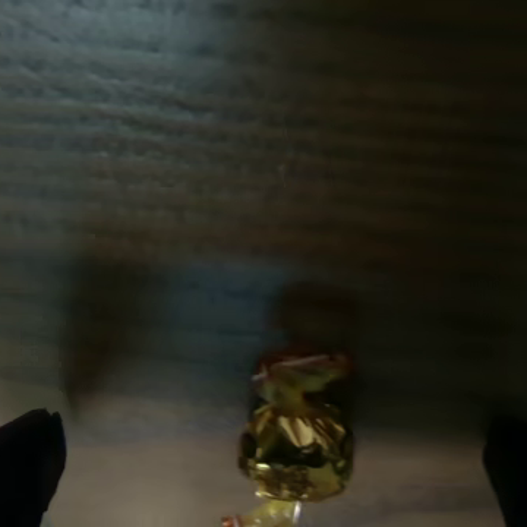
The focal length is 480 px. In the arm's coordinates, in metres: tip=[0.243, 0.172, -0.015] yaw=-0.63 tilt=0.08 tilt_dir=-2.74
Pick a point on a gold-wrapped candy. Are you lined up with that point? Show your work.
Gold-wrapped candy: pixel (297, 439)
Going straight down, the gripper lands at: (281, 415)
Offset right in the image ≈ 0.003 m
Offset up in the image ≈ 0.006 m, ignoring height (the point only appears below the landing spot because of the viewpoint)
Image right, in the arm's axes = (cos(yaw), sin(yaw)) = (cos(-0.63), sin(-0.63)) = (0.808, -0.589)
Image up, in the arm's axes = (-sin(yaw), cos(yaw)) = (0.589, 0.808)
Move = offset right * image right + offset up * image up = 0.003 * (0.808, -0.589) + 0.006 * (0.589, 0.808) = (0.006, 0.003) m
Goal = tip + move = (0.243, 0.172) + (0.006, 0.003) = (0.249, 0.175) m
Distance to move = sqrt(0.006^2 + 0.003^2) = 0.007 m
Lined up (within 0.02 m)? 0.007 < 0.02, so yes
